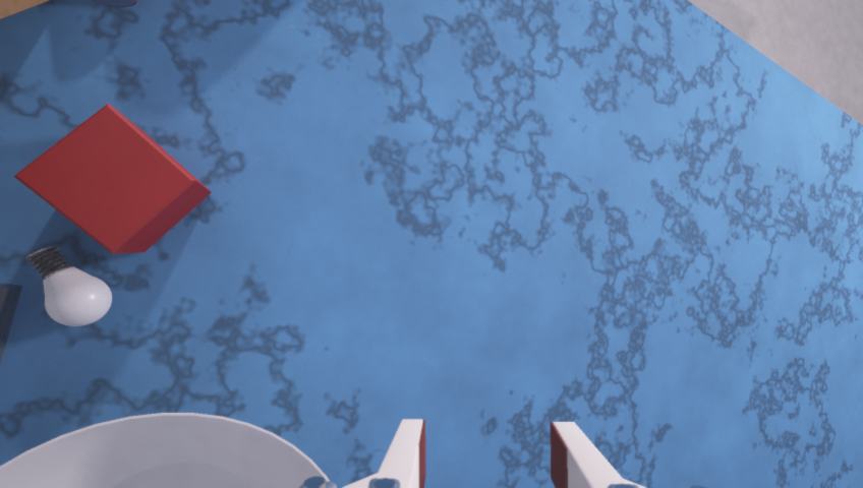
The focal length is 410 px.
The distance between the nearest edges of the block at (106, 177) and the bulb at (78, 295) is 1.9 cm.
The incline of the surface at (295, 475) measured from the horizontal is 46 deg.
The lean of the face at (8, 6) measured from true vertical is 0 deg.
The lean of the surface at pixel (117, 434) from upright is 42 deg.
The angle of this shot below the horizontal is 70 deg.
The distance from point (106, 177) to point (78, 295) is 5.6 cm.
